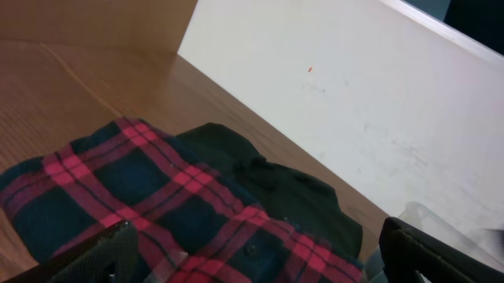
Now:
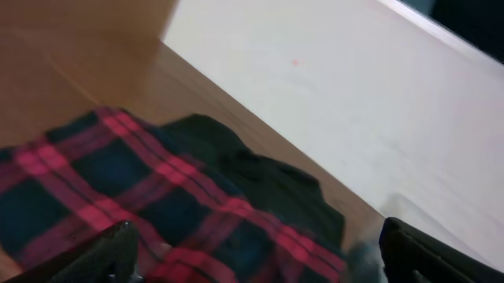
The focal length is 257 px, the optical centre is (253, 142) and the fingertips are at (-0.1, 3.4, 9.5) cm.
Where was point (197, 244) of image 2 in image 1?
[213, 253]
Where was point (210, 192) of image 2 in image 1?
[227, 201]
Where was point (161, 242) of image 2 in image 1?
[178, 250]
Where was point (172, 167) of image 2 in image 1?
[189, 176]
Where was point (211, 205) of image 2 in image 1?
[227, 214]
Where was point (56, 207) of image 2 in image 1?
[80, 215]
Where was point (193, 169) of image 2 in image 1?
[209, 178]
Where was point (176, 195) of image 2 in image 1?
[193, 204]
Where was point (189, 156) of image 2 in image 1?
[205, 165]
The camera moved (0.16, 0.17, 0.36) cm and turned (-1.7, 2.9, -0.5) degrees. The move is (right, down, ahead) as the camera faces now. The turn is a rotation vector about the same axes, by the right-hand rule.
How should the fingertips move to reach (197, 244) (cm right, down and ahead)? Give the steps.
In image 1: (213, 253)
Lens distortion: small
Corrected for the turn = (213, 253) rotated by (1.7, -2.9, 0.5) degrees = (199, 245)
Shift in x = 199 - 197 = 2 px, too small to triangulate
Depth ≈ 20.3 cm
Right of the camera ≈ -4.5 cm
Down from the camera ≈ 8.2 cm
From the fingertips = (right, down, depth) - fingertips = (-4.5, 8.2, 20.3) - (-0.1, 3.4, 9.5) = (-4.4, 4.8, 10.8) cm
Is that point where the fingertips would close? no
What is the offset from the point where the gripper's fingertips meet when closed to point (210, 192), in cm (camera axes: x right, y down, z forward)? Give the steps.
In image 1: (227, 201)
Lens distortion: small
Corrected for the turn = (227, 201) rotated by (1.7, -2.9, 0.5) degrees = (214, 193)
Shift in x = 214 - 210 = 4 px, too small to triangulate
Depth ≈ 25.7 cm
Right of the camera = (x - centre x) * depth / focal length = (210 - 253) * 25.7 / 257 = -4.3 cm
Down from the camera = (y - centre y) * depth / focal length = (192 - 142) * 25.7 / 257 = 5.0 cm
From the fingertips = (right, down, depth) - fingertips = (-4.3, 5.0, 25.7) - (-0.1, 3.4, 9.5) = (-4.2, 1.6, 16.2) cm
Is that point where the fingertips would close? no
